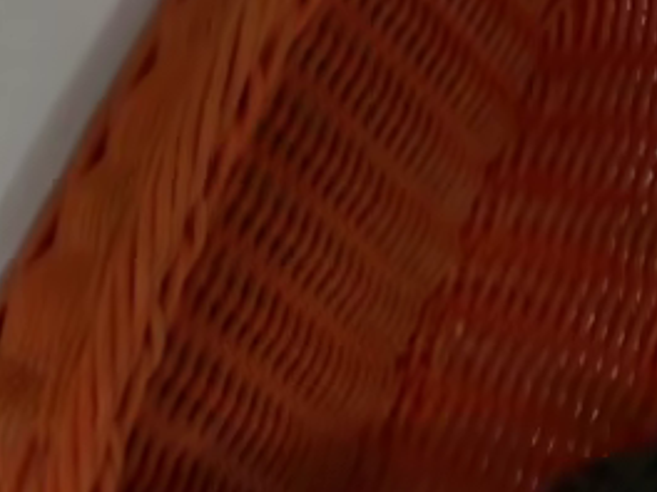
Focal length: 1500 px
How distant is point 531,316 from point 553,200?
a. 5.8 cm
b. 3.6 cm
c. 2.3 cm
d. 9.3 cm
b
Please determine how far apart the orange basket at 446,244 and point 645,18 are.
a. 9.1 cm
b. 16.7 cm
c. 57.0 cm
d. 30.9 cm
a
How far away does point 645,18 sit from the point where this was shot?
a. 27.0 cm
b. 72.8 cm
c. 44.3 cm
c
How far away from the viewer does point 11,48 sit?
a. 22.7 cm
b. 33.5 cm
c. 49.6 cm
b
